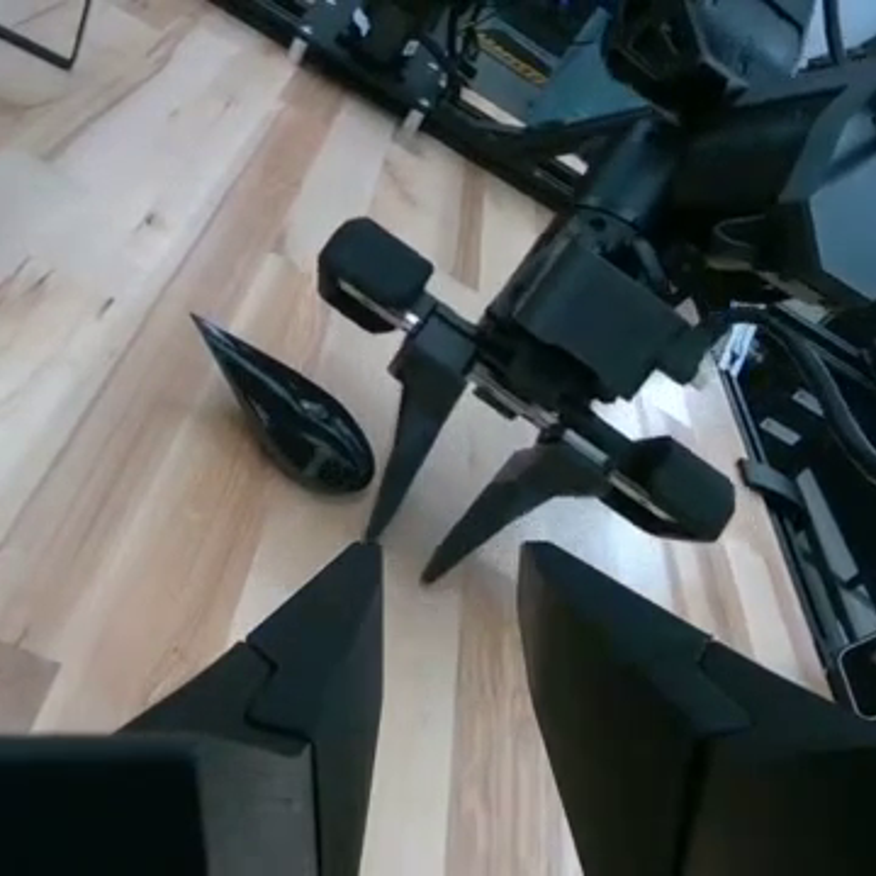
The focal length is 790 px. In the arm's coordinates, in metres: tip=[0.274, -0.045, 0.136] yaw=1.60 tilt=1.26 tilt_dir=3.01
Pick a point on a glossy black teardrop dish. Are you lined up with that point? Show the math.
Glossy black teardrop dish: pixel (290, 414)
Going straight down, the gripper lands: below the image
Offset right in the image ≈ 0.005 m
Offset up in the image ≈ 0.180 m
Image right, in the arm's axes = (cos(yaw), sin(yaw)) = (cos(1.60), sin(1.60)) = (-0.029, 1.000)
Image up, in the arm's axes = (-sin(yaw), cos(yaw)) = (-1.000, -0.029)
Move = offset right × image right + offset up × image up = 0.005 × (-0.029, 1.000) + 0.180 × (-1.000, -0.029) = (-0.180, 0.000) m
New position = tip + move = (0.274, -0.045) + (-0.180, 0.000) = (0.094, -0.045) m
Length of the move = √((-0.180)² + 0.000²) = 0.180 m
Lined up (within 0.02 m)? 0.180 ≥ 0.02, so no
